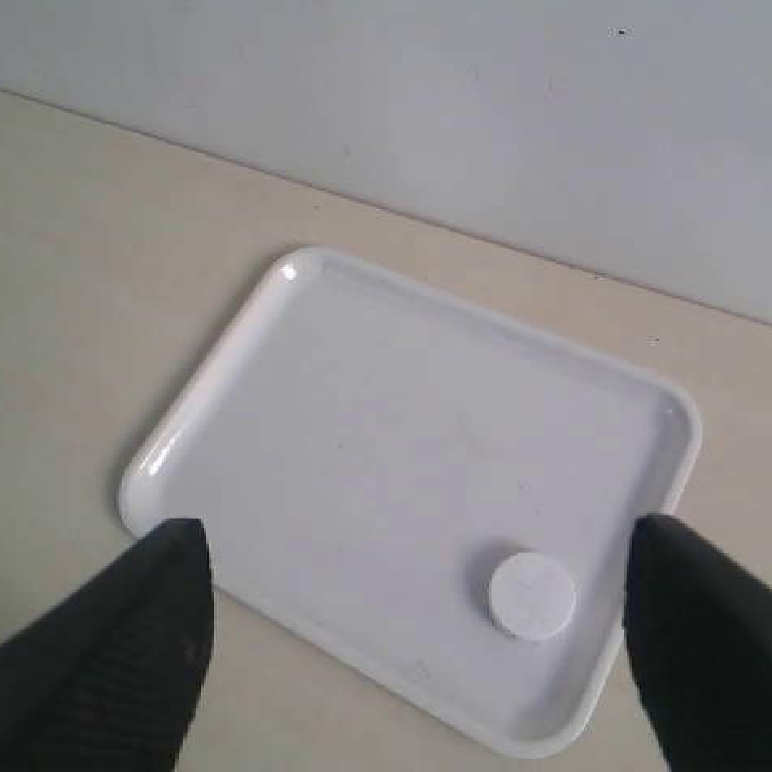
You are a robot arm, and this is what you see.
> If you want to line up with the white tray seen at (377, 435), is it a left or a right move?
left
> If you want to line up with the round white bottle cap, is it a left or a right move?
right
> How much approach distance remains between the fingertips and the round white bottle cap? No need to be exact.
0.21 meters
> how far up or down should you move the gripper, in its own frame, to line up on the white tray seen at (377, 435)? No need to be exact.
down 0.12 meters
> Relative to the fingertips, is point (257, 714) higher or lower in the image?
lower
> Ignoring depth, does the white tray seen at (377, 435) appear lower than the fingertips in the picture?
no
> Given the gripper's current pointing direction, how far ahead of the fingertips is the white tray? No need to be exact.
0.28 meters
